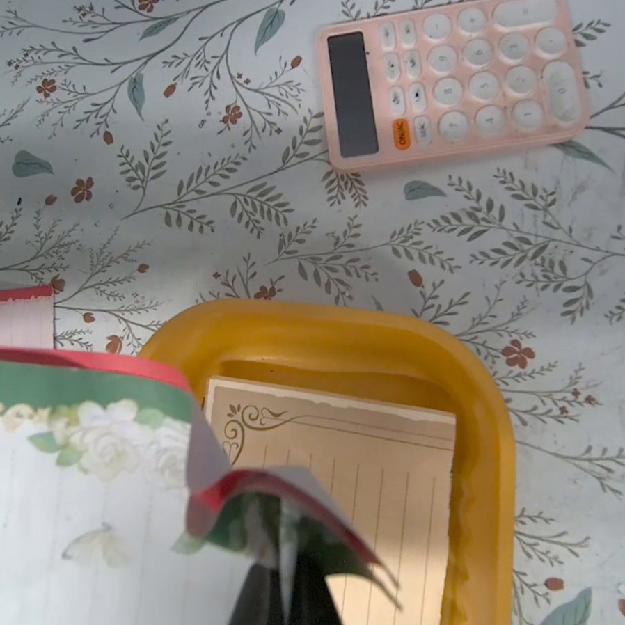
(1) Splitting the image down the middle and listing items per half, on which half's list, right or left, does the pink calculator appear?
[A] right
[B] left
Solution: A
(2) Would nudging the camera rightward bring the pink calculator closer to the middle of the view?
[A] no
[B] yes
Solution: B
